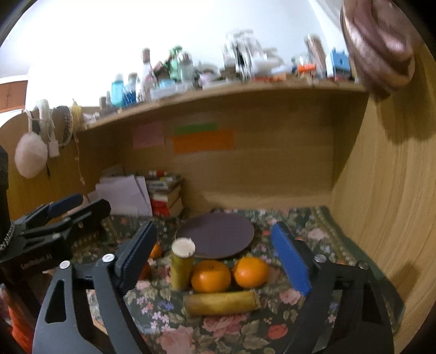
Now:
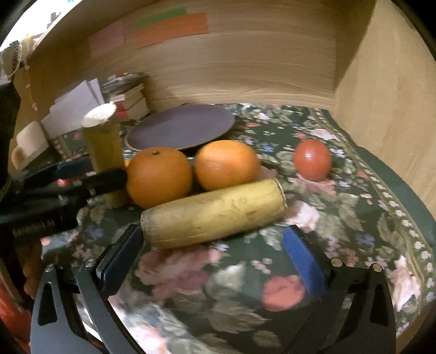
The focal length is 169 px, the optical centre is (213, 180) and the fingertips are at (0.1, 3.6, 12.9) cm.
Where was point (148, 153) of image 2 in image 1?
[207, 266]
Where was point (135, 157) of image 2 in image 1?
[197, 266]
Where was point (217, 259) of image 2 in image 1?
[246, 318]
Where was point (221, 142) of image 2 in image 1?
[248, 258]
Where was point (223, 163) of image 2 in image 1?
[250, 274]
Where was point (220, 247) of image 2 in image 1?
[247, 313]
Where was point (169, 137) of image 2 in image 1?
[207, 242]
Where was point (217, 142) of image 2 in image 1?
[246, 259]
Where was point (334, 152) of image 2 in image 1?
[323, 250]
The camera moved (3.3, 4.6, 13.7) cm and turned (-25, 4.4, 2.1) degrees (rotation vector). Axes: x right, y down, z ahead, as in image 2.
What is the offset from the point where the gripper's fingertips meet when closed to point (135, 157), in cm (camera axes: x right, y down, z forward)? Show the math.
Match in image 1: (197, 266)
Lens distortion: too large to triangulate
Estimated depth: about 14.4 cm
Right of the camera: about -7.3 cm
Down from the camera: about -2.2 cm
Offset = (right, down, depth) - fingertips = (-7.3, -2.2, 14.4) - (0.1, 3.6, 12.9) = (-7.4, -5.8, 1.5) cm
Would closing now pinch that exact spot? no
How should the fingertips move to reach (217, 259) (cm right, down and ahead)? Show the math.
Match in image 1: (246, 318)
Lens distortion: too large to triangulate
Estimated depth: about 11.2 cm
Right of the camera: about 0.3 cm
Down from the camera: about 5.7 cm
Offset = (right, down, depth) - fingertips = (0.3, 5.7, 11.2) - (0.1, 3.6, 12.9) = (0.2, 2.1, -1.7) cm
Would closing now pinch that exact spot? maybe
